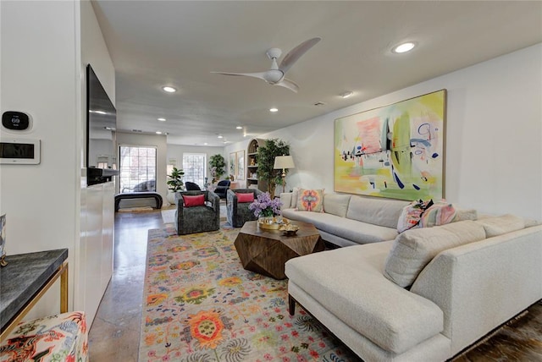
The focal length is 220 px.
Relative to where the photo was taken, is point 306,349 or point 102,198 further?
point 102,198

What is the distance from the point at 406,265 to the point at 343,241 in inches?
71.4

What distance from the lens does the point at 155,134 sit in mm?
7211

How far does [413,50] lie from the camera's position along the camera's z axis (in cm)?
217

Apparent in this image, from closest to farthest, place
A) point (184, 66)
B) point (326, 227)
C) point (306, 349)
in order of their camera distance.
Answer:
point (306, 349)
point (184, 66)
point (326, 227)

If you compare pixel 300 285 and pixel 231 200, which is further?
pixel 231 200

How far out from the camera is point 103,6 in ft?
5.22

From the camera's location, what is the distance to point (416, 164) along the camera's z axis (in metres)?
2.97

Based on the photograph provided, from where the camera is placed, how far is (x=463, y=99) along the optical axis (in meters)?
2.57

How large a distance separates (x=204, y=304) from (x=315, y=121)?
406 centimetres

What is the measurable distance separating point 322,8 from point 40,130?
1984 mm

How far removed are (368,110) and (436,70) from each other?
1099 millimetres

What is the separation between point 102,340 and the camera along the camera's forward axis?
1.62 metres

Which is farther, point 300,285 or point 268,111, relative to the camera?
point 268,111

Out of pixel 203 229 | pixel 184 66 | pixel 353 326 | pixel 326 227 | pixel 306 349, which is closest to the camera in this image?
pixel 353 326

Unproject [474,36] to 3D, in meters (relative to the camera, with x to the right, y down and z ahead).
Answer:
(1.77, -1.26, 1.94)

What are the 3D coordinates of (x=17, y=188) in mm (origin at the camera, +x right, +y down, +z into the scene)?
(-1420, 40, 1251)

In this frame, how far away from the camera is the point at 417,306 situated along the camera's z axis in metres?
1.21

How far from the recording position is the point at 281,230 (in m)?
2.75

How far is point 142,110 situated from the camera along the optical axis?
4.39m

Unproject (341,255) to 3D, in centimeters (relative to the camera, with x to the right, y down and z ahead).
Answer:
(60, 64, 191)

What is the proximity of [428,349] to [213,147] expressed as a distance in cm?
1074

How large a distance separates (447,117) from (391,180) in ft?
3.37
